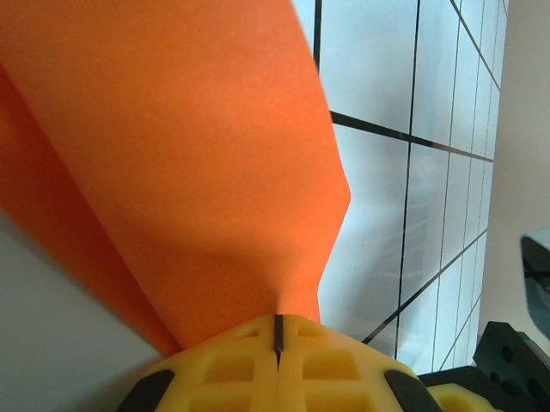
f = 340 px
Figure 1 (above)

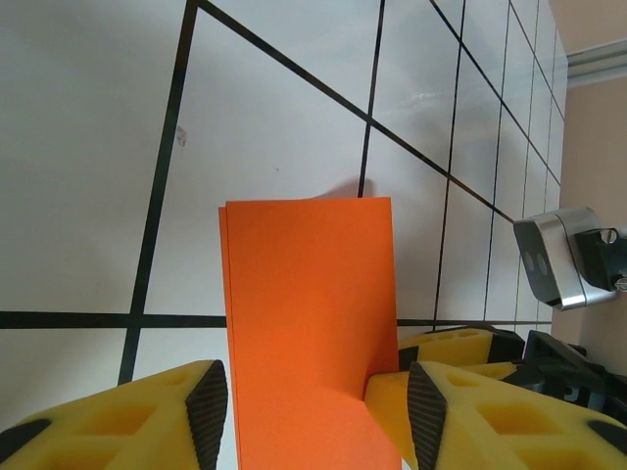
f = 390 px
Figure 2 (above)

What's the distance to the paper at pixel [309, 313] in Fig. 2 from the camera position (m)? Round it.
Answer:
0.16 meters
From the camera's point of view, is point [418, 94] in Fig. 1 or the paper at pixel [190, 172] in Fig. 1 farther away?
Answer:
Point [418, 94] in Fig. 1
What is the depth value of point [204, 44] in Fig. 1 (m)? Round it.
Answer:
0.07 meters
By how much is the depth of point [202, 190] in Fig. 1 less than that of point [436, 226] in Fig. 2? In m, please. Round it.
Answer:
0.18 meters
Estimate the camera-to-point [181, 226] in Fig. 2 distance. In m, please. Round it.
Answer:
0.12 meters
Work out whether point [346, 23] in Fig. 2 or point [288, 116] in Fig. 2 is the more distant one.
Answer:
Point [346, 23] in Fig. 2
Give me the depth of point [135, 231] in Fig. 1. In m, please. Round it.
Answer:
0.06 meters
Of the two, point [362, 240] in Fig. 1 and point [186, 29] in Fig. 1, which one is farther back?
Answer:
Point [362, 240] in Fig. 1
